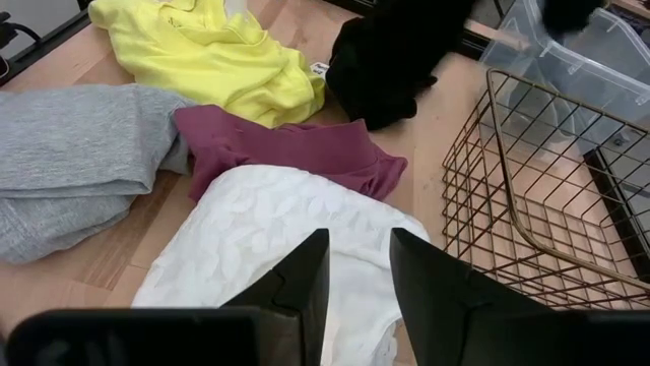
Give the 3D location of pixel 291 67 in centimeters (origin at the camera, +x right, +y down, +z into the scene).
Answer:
(-4.0, -13.2, 36.8)

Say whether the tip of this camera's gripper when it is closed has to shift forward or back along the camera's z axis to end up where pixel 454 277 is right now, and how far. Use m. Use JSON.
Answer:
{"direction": "back", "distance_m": 0.039}

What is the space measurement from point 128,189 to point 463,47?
0.610m

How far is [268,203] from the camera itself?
0.220 metres

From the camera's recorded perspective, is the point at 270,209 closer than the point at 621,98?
Yes

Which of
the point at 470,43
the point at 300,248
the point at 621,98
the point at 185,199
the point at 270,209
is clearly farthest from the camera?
the point at 470,43

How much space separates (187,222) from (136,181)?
0.195ft

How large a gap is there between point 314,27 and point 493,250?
0.423 metres

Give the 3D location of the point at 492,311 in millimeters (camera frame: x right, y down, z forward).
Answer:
(28, 22, 56)

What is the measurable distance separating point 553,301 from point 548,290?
13 mm

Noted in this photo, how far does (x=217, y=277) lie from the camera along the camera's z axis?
0.177m

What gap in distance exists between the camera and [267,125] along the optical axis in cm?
33.2

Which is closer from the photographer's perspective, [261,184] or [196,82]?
[261,184]

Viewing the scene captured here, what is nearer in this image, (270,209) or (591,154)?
(270,209)

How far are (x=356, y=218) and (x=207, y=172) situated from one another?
0.393ft

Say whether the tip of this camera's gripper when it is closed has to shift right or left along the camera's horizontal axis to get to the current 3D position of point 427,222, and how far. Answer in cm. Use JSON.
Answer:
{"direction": "right", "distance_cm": 9.5}

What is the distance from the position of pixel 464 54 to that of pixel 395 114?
31.5cm

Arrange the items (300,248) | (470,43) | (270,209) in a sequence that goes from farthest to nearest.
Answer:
(470,43) > (270,209) > (300,248)

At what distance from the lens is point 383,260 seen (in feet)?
0.777

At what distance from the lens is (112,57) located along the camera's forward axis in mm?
367

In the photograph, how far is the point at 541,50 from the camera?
36.6 centimetres

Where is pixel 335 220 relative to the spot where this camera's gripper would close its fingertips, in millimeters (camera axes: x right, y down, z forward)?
(-5, 6, 122)

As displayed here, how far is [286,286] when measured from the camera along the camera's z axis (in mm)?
66

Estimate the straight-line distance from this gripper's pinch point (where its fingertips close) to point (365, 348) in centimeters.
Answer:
11.5

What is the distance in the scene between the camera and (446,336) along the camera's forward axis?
0.067 meters

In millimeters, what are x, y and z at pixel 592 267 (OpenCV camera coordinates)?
(168, 53, 206)

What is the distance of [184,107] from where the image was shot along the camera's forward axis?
0.891 feet
